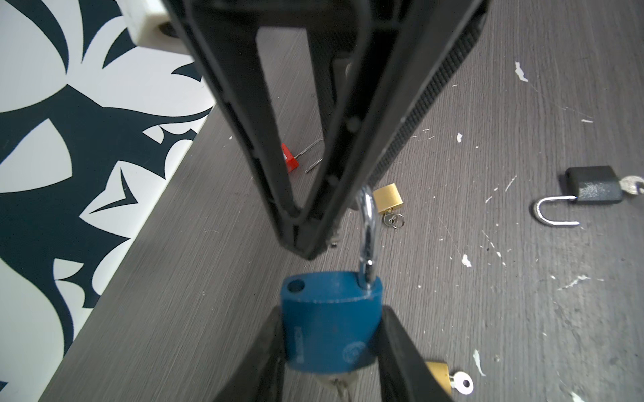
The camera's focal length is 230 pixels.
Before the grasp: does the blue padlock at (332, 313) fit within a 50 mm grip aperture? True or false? True
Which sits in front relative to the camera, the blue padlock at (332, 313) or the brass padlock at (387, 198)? blue padlock
